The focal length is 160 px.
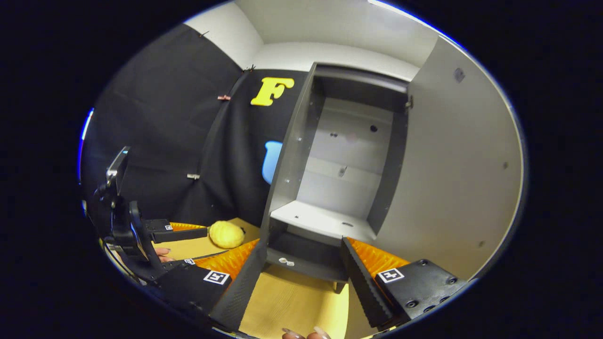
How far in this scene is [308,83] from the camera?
42.5cm

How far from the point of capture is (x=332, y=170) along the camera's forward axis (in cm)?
66.9

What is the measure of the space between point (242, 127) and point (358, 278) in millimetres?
1055

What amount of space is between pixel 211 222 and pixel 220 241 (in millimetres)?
510

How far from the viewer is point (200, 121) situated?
2.671ft

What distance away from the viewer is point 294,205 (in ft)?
1.95

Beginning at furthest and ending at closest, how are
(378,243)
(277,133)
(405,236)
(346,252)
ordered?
(277,133)
(378,243)
(405,236)
(346,252)

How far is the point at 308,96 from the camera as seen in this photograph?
1.504 ft

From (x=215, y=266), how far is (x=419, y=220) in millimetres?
339

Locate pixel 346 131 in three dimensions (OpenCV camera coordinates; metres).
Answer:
(0.207, -0.219, 0.658)

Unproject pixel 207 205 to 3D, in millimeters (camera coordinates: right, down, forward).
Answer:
(-678, 257, 906)

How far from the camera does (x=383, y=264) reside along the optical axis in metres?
0.08

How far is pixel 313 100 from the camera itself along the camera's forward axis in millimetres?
525

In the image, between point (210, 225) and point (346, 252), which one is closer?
point (346, 252)

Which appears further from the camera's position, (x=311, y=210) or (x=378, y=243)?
(x=311, y=210)

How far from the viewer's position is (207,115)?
83.8 centimetres

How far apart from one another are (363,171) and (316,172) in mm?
214
